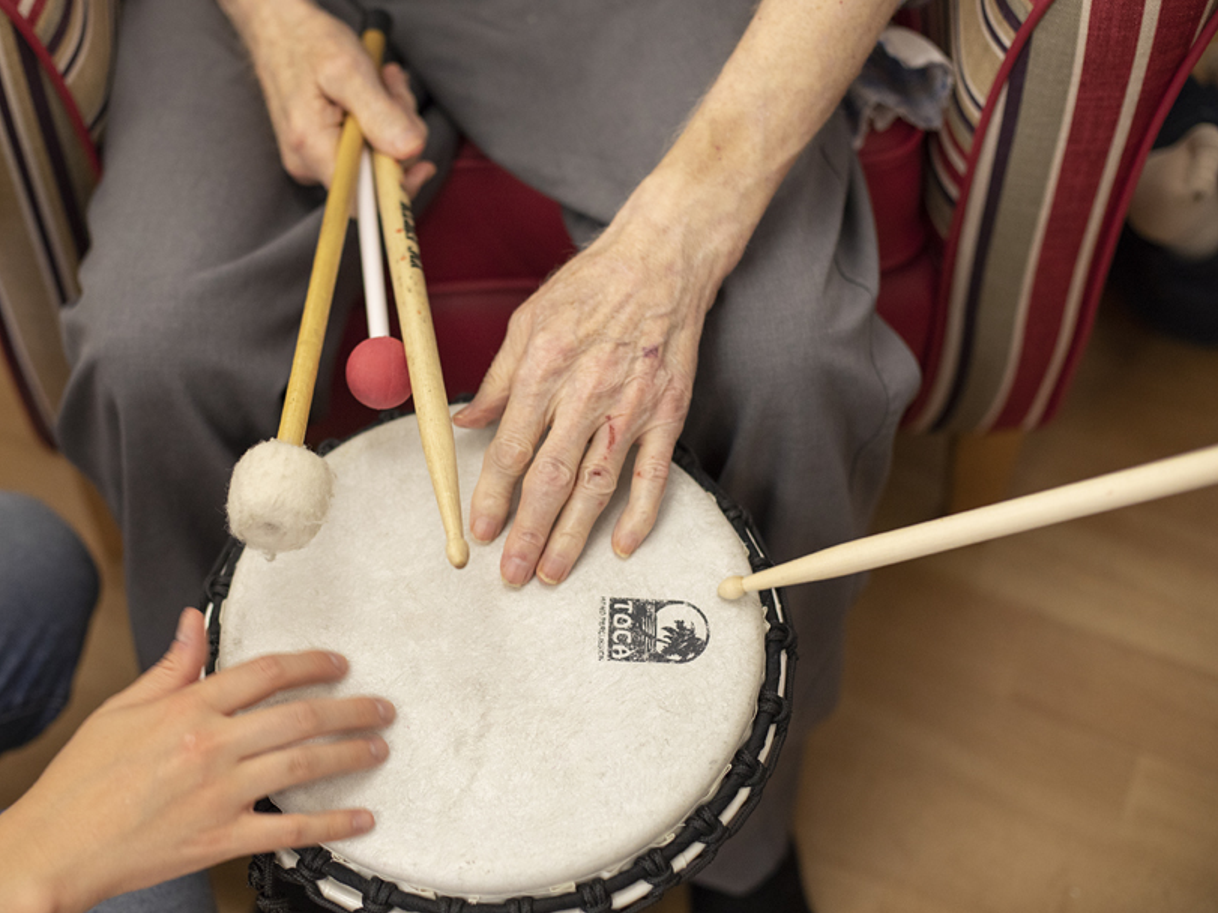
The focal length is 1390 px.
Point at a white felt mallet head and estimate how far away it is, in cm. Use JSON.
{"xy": [278, 497], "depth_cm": 61.9}
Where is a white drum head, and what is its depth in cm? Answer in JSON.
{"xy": [511, 679], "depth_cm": 67.2}
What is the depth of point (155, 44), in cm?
91.2
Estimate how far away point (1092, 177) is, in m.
0.863
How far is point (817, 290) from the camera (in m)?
0.797
